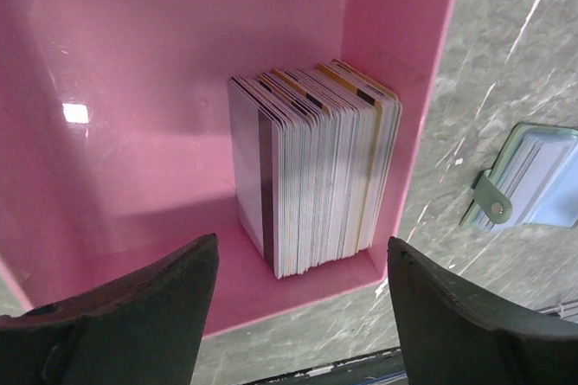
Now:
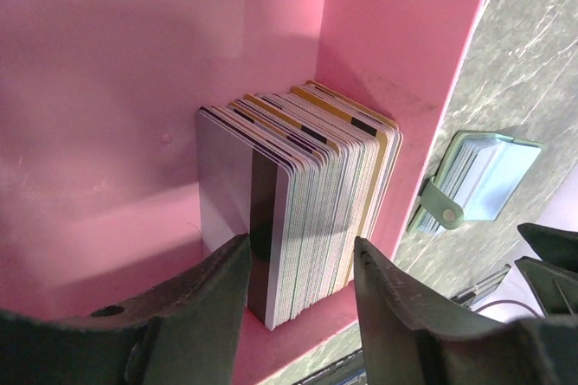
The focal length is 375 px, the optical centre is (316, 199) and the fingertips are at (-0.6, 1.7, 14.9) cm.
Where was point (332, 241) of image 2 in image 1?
[334, 202]
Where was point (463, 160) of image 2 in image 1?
[523, 154]
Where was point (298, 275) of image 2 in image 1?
[301, 233]
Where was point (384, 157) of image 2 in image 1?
[382, 124]
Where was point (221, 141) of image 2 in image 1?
[240, 105]
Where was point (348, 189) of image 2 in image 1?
[345, 150]
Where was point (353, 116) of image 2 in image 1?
[358, 88]
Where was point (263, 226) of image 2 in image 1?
[267, 180]
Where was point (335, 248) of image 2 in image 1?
[339, 211]
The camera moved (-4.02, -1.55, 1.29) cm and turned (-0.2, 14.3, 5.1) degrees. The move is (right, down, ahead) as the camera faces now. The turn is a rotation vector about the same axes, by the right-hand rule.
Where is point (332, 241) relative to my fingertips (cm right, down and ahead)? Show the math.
Same point in image 1: (334, 202)
Lens distortion: small
Corrected for the turn = (334, 202) rotated by (0.2, -14.3, -5.1) degrees = (240, 203)
Shift in x = 240 - 332 = -92 px
Pixels from centre = 240 - 316 = -76 px
Depth = (focal length * move right - pixels from centre * move ahead) / shift = (375 * (-4.02) - (-76) * 1.29) / (-92) = (-1507.5 - (-98.04)) / (-92) = -1409.46 / (-92) = 15.3 cm
Right of the camera = (x - centre x) * depth / focal length = (332 - 316) * 15.3 / 375 = 0.7 cm
Down from the camera = (y - centre y) * depth / focal length = (241 - 199) * 15.3 / 375 = 1.7 cm
Offset = (right, down, depth) - fingertips = (0.7, 1.7, 15.3) - (-0.6, 1.7, 14.9) = (1.3, 0.0, 0.4) cm
If I closed now, would that point be between the fingertips? yes
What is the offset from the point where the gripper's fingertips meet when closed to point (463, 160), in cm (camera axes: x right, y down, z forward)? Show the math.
Same point in image 1: (523, 154)
Lens distortion: small
Corrected for the turn = (523, 154) rotated by (0.2, -14.3, -5.1) degrees = (410, 144)
Shift in x = 410 - 463 = -53 px
Pixels from centre = 410 - 316 = 94 px
Depth = (focal length * move right - pixels from centre * move ahead) / shift = (375 * (-4.02) - 94 * 1.29) / (-53) = (-1507.5 - 121.26) / (-53) = -1628.76 / (-53) = 30.7 cm
Right of the camera = (x - centre x) * depth / focal length = (463 - 316) * 30.7 / 375 = 12.0 cm
Down from the camera = (y - centre y) * depth / focal length = (160 - 199) * 30.7 / 375 = -3.2 cm
Offset = (right, down, depth) - fingertips = (12.0, -3.2, 30.7) - (-0.6, 1.7, 14.9) = (12.6, -4.9, 15.8) cm
If I closed now, would that point be between the fingertips? no
